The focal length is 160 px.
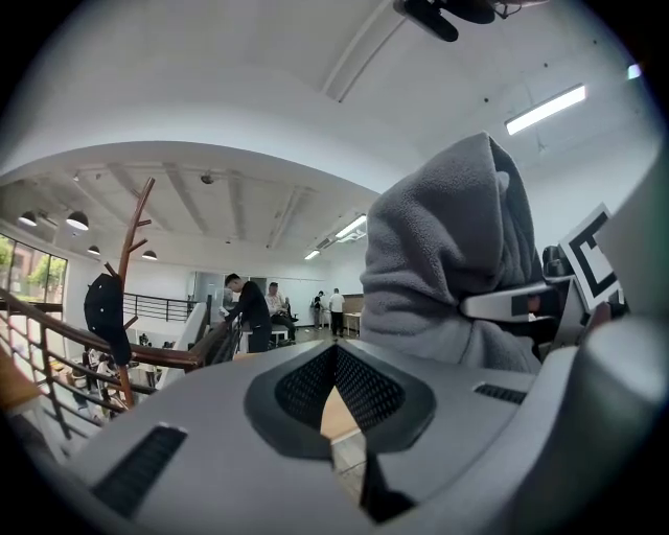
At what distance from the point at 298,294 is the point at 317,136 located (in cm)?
598.7

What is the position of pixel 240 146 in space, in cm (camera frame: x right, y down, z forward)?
(-57.2, -73.0, 74.5)

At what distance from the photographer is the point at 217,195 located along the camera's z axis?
314.1 cm

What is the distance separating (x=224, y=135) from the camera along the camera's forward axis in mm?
698

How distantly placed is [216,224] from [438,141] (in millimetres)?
6078

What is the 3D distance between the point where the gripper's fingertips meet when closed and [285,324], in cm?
321.6

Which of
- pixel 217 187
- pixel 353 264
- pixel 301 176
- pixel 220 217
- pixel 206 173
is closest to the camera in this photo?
pixel 301 176

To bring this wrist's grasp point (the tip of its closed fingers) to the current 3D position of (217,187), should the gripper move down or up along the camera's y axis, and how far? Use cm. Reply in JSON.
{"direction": "up", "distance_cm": 183.0}

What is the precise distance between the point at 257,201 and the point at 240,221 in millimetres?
1318

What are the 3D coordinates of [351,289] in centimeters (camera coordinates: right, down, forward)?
(63.6, 89.3, 570.8)

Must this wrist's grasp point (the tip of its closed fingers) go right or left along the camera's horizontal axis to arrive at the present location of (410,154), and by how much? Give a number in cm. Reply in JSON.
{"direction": "right", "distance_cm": 103.7}

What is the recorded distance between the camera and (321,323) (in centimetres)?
605.8

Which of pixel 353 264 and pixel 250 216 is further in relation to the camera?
pixel 353 264

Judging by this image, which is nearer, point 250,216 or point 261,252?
point 250,216

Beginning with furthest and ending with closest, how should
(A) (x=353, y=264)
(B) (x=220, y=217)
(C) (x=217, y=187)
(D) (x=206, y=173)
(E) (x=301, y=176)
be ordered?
(A) (x=353, y=264)
(B) (x=220, y=217)
(C) (x=217, y=187)
(D) (x=206, y=173)
(E) (x=301, y=176)

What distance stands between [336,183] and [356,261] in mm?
4731

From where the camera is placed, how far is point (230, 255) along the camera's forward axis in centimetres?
566.9

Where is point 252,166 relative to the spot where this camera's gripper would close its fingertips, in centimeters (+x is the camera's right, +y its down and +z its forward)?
(-56.4, -72.7, 78.6)

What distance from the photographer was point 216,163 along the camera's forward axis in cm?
81.5

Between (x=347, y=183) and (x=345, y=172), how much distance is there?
3.56 inches

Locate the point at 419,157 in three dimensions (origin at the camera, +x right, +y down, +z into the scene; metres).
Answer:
(1.250, -1.594, 1.876)

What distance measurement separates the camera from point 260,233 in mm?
5215

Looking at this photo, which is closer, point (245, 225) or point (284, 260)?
point (245, 225)

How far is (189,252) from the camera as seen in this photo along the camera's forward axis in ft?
16.219

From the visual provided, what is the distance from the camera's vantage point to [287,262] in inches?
256.14

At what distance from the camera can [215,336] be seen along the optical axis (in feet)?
2.973

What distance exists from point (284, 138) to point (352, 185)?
2.016 ft
